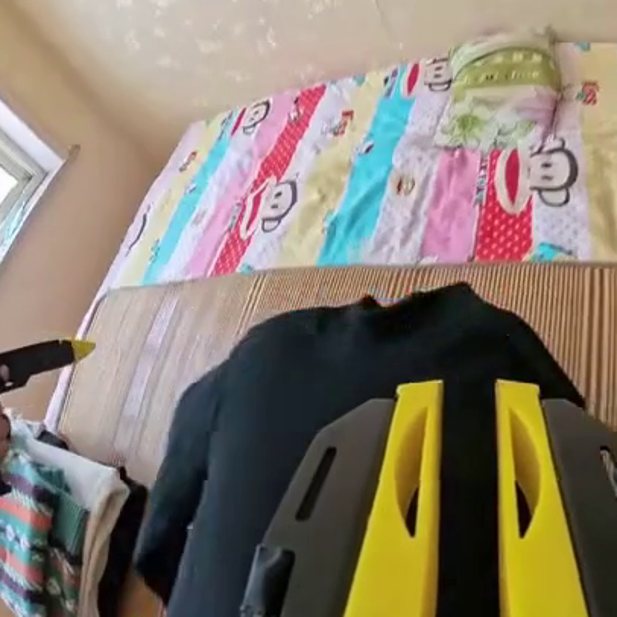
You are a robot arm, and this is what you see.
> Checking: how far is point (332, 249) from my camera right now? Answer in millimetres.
roughly 924mm
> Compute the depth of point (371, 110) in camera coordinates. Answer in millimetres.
roughly 1143mm
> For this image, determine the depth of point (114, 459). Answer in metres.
roughly 1.017m
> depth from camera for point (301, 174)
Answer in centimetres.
roughly 113.5cm
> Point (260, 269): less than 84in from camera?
yes
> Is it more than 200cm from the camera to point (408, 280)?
no
